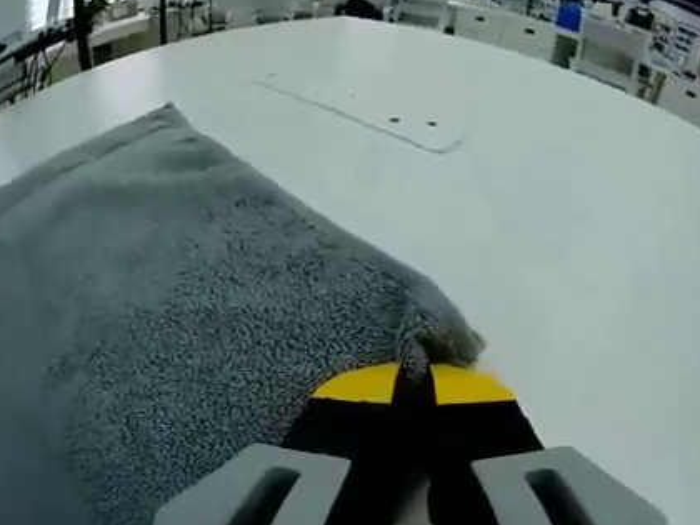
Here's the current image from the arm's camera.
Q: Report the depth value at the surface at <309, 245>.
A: That's 0.160 m.
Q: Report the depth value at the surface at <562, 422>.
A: That's 0.111 m.
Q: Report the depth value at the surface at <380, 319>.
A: That's 0.132 m.
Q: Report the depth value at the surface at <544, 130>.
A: That's 0.309 m.
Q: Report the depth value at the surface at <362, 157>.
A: That's 0.249 m.
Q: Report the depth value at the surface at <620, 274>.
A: That's 0.164 m.
